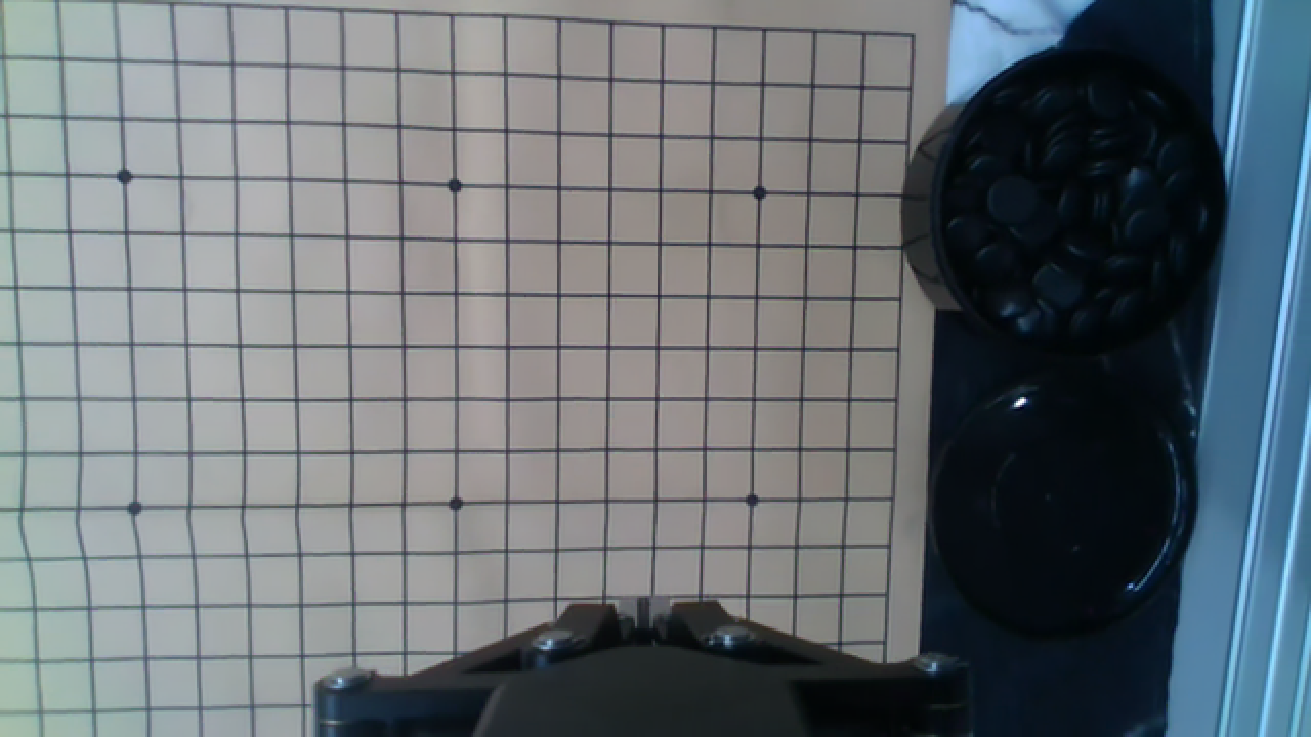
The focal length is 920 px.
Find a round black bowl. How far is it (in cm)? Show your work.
Pixel: (1062, 205)
Endpoints: (928, 132), (1209, 262)
Apparent size = √((1209 − 928)² + (262 − 132)²) = 310 px
Physical size ≈ 13.2 cm
Distance from the camera = focal length × physical size ÷ apparent size = 920 × 13.2 ÷ 310 = 39.2 cm
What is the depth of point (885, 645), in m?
0.44
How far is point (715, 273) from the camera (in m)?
0.42
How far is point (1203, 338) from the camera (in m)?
0.45
